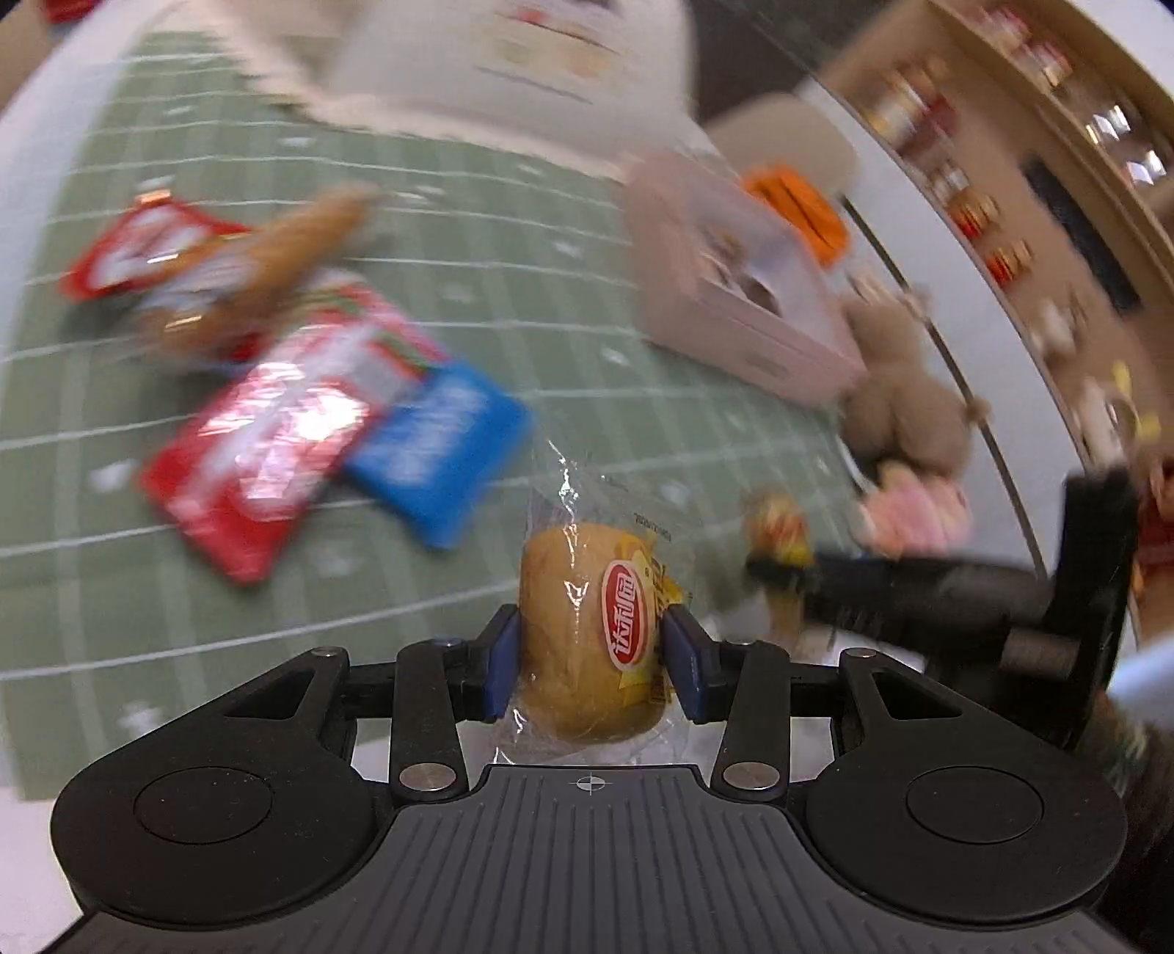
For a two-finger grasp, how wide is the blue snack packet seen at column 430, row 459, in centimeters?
5 cm

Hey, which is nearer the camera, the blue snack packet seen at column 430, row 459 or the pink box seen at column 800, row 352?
The blue snack packet

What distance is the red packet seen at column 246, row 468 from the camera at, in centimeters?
18 cm

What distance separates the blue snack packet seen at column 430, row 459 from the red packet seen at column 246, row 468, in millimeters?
82 mm

